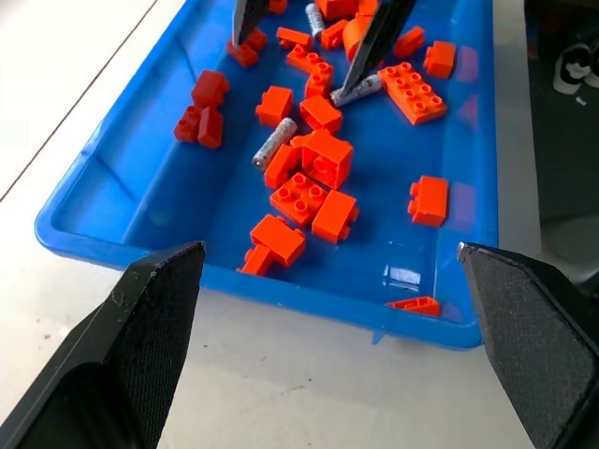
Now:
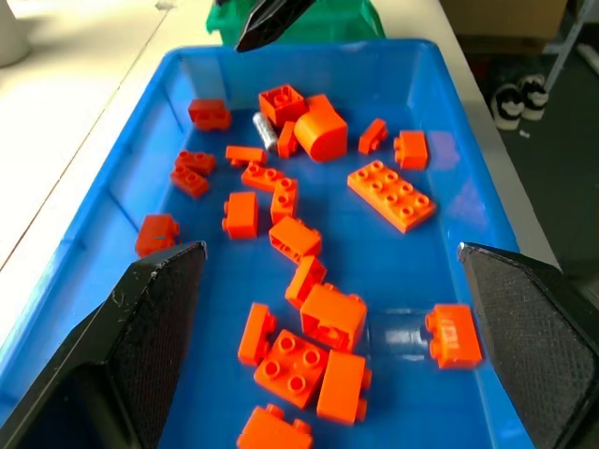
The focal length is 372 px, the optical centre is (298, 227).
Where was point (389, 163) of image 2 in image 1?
[417, 67]
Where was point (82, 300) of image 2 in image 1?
[150, 116]
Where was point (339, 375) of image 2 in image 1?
[333, 205]
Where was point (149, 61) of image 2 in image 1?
out of view
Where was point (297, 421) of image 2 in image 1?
[296, 229]
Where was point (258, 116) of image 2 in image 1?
[311, 6]
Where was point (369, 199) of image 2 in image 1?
[391, 93]
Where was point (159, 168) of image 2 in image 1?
[218, 35]
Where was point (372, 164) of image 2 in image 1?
[402, 64]
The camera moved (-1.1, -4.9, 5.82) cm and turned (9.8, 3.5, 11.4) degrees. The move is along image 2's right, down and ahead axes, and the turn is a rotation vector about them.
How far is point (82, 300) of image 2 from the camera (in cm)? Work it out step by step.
Same point in image 1: (150, 116)
Lens distortion: small
With the camera's turn undone = (150, 116) rotated by (-9.8, -3.5, -11.4) degrees = (115, 213)
Parallax in y = 213 - 300 = -87 px
Pixels from centre = 213 - 227 = -14 px
Depth = (focal length · move down - pixels from centre · move ahead) / parallax = (372 · (-4.9) - (-14) · 5.82) / (-87) = (-1822.8 - (-81.48)) / (-87) = -1741.32 / (-87) = 20.0 cm
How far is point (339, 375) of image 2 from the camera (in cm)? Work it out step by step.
Same point in image 1: (333, 205)
Lens distortion: small
With the camera's turn undone = (333, 205) rotated by (-9.8, -3.5, -11.4) degrees = (312, 264)
Parallax in y = 264 - 375 = -111 px
Pixels from centre = 264 - 227 = 37 px
Depth = (focal length · move down - pixels from centre · move ahead) / parallax = (372 · (-4.9) - 37 · 5.82) / (-111) = (-1822.8 - 215.34) / (-111) = -2038.14 / (-111) = 18.4 cm
